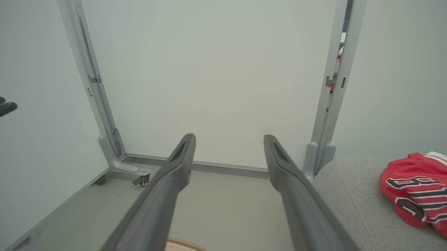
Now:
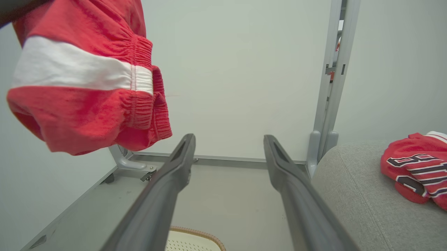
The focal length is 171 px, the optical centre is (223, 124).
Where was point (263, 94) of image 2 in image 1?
[262, 102]
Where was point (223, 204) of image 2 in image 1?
[216, 212]
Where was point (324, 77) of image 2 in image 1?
[325, 88]
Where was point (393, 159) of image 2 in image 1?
[393, 179]
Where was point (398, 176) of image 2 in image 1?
[397, 198]
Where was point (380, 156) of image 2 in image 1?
[378, 174]
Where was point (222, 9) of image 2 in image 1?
[225, 15]
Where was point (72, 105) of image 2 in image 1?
moved
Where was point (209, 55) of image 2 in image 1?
[209, 60]
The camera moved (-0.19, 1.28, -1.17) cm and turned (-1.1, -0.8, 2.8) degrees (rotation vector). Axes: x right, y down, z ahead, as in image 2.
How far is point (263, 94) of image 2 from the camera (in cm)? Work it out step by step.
Same point in image 1: (262, 102)
Lens distortion: small
Without the rotation = (262, 102) rotated by (1.1, 0.8, -2.8) degrees = (263, 97)
Shift in y = 97 - 94 = 3 px, too small to triangulate
Depth by eye ≈ 66.3 cm
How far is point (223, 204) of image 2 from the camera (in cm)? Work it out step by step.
Same point in image 1: (216, 212)
Lens distortion: small
Without the rotation = (216, 212) rotated by (1.1, 0.8, -2.8) degrees = (223, 208)
Shift in y = 208 - 204 = 4 px, too small to triangulate
Depth by eye ≈ 66.8 cm
